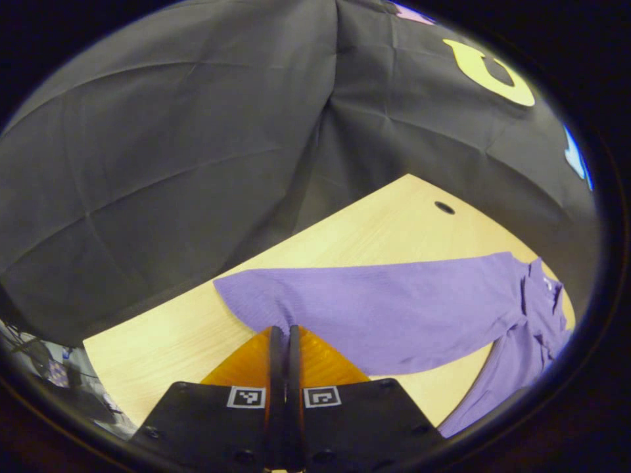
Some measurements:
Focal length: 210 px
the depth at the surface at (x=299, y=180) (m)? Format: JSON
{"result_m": 0.929}
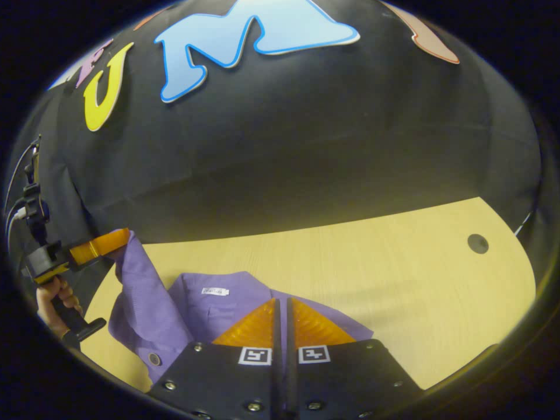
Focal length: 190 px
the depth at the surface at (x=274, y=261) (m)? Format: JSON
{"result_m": 0.333}
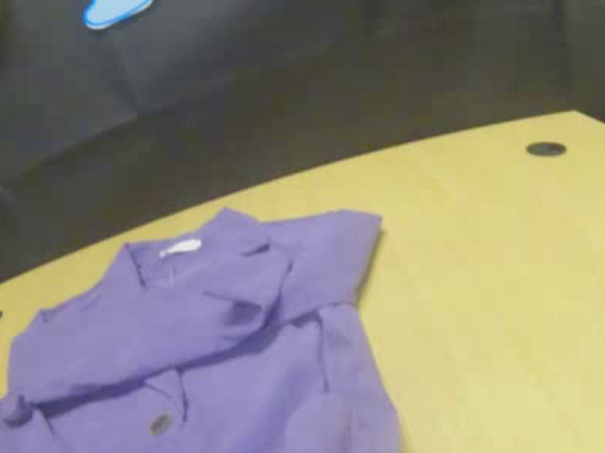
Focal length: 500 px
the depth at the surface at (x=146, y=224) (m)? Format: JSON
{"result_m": 0.739}
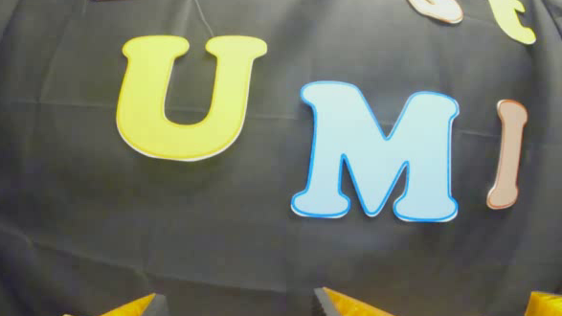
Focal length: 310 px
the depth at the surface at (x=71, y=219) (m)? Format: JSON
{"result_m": 0.604}
